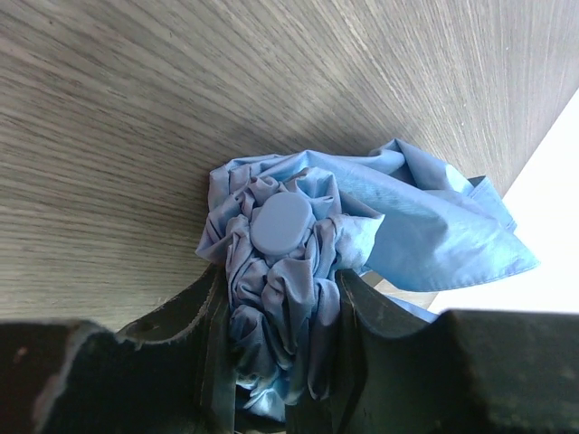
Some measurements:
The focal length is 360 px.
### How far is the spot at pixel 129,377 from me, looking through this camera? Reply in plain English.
Looking through the camera, the spot at pixel 129,377 is about 47 mm away.

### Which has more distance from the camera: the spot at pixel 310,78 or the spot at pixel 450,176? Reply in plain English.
Of the spot at pixel 450,176 and the spot at pixel 310,78, the one sitting further away is the spot at pixel 450,176.

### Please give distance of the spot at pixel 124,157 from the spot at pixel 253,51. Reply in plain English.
In the real scene, the spot at pixel 124,157 and the spot at pixel 253,51 are separated by 54 mm, point to point.

